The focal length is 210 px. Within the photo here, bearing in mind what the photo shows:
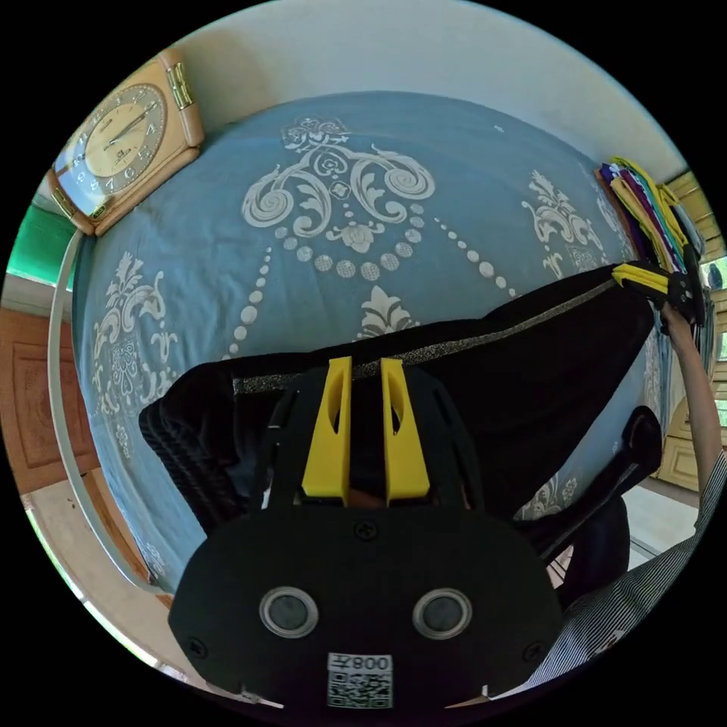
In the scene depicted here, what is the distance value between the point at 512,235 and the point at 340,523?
0.32 meters

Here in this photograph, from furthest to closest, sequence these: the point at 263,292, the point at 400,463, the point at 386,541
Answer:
the point at 263,292, the point at 400,463, the point at 386,541

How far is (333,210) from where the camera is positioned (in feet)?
0.63

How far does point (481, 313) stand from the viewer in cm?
19.7

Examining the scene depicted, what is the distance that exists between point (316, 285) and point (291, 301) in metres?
0.03

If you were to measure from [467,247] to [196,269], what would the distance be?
1.023 feet

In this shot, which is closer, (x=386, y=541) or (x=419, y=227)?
(x=386, y=541)

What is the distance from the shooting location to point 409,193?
19.4 cm

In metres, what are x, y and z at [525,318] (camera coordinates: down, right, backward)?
(-0.057, 0.180, -0.198)

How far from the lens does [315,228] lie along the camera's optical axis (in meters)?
0.19

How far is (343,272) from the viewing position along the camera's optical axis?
0.631 feet

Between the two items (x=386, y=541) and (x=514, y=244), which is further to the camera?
(x=514, y=244)

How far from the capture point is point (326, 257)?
192 millimetres

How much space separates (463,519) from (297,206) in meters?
0.29

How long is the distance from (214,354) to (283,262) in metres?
0.12

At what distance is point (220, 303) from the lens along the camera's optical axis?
0.19 meters

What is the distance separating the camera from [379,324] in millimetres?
193

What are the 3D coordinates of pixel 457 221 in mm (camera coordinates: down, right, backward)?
(-168, 103, -196)

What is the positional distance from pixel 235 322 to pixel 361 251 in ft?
0.48

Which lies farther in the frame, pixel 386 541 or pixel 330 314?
pixel 330 314

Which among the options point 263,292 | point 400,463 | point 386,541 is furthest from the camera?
point 263,292

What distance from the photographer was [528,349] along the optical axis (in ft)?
0.67

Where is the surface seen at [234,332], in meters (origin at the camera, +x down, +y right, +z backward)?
(-0.037, -0.133, -0.188)
